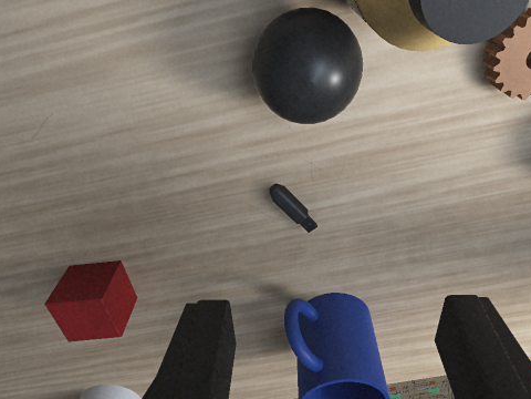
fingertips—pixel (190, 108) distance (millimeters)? From the end effector fingertips to pixel (190, 108) it is 179 mm.
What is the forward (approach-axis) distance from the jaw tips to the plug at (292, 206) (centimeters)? Moving straight along its axis, the tool tip reaches the level of the plug at (292, 206) after 15.2 cm.
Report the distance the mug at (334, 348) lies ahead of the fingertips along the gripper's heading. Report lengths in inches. The remaining forward travel before the fingers are even with the mug at (334, 348) is 4.4 in.
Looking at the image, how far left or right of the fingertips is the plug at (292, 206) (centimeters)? The side offset from the fingertips to the plug at (292, 206) works out to 1.3 cm left.
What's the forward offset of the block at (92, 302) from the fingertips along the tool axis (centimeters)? Moving straight along its axis, the tool tip reaches the level of the block at (92, 302) after 12.1 cm.
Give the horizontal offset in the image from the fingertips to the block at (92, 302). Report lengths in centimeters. The sideways correction needed to align the end effector with the block at (92, 302) is 15.1 cm left.
